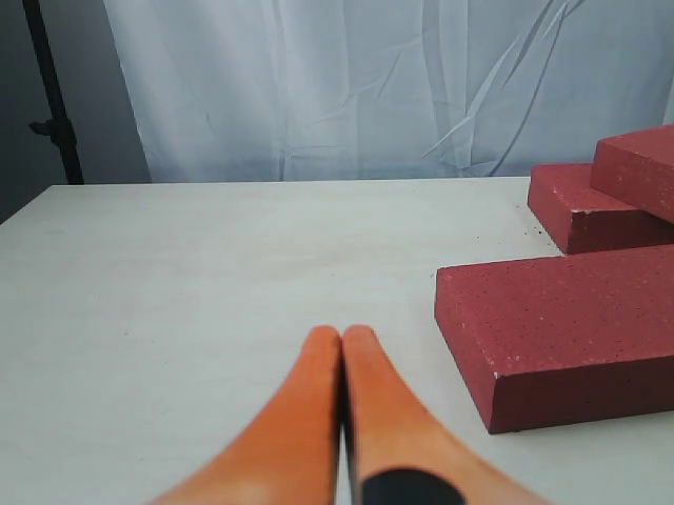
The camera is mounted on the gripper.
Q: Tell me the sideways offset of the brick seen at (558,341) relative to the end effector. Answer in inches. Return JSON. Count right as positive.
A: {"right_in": 5.4}
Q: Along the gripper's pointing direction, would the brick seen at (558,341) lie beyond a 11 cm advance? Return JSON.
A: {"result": true}
